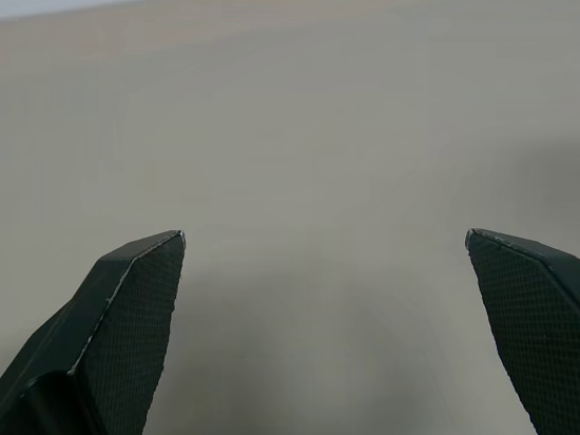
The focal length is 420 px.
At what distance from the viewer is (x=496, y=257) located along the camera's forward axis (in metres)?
0.09

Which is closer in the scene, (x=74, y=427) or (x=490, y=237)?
(x=74, y=427)

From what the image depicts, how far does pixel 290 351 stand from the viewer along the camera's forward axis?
0.399ft

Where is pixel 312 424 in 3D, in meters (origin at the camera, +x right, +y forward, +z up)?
(0.006, 0.103, -0.051)

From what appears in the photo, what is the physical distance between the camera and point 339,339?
0.403 feet

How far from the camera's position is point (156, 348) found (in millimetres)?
82

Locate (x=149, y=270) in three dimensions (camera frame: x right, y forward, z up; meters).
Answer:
(-0.027, 0.081, -0.010)

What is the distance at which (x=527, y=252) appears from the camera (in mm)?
79

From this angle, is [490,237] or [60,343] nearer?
[60,343]

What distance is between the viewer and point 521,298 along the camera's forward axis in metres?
0.08

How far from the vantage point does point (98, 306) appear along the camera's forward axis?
0.212 ft

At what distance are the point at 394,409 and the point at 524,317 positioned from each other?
0.04 m

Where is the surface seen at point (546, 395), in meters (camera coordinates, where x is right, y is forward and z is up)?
(0.044, 0.072, -0.031)

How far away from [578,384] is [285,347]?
7.5cm

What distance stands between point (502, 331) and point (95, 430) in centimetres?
7.8

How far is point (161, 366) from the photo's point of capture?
86 mm

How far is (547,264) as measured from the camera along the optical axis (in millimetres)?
74

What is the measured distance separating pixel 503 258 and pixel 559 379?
2.6cm

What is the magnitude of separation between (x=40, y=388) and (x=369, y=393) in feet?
0.25
